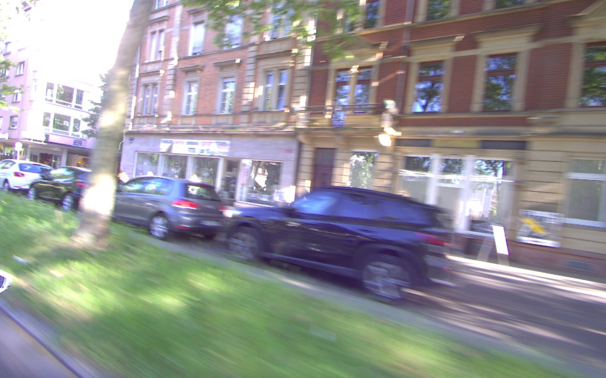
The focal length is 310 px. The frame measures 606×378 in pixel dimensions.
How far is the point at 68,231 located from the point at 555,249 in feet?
42.1

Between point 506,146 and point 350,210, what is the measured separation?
28.5 ft

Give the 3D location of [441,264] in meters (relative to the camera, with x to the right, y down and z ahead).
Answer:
(1.90, 0.89, 4.32)

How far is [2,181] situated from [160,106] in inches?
398

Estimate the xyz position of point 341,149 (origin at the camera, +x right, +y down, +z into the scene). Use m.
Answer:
(1.63, -2.06, 13.82)

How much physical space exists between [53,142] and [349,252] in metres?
36.8

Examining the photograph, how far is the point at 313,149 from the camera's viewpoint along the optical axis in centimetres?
1469

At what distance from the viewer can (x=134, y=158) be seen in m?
21.8

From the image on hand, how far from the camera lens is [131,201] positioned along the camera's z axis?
7727mm

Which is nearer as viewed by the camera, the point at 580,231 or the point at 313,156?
the point at 580,231

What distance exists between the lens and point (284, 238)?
5446 mm

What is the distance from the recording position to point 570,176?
9.99 metres

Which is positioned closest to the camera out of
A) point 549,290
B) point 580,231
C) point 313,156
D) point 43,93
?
point 549,290

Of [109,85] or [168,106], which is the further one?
[168,106]

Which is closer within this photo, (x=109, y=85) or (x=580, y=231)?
(x=109, y=85)

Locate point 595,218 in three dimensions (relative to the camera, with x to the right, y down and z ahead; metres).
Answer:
(9.05, 0.64, 9.67)

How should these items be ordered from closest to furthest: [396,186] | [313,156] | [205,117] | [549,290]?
[549,290], [396,186], [313,156], [205,117]

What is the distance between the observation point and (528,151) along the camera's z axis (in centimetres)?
1043

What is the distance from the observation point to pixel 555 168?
9981mm

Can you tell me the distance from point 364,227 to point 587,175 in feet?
31.1

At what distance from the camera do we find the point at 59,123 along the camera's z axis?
1381 inches

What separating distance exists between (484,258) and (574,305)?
13.4 feet

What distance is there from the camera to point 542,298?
630 centimetres
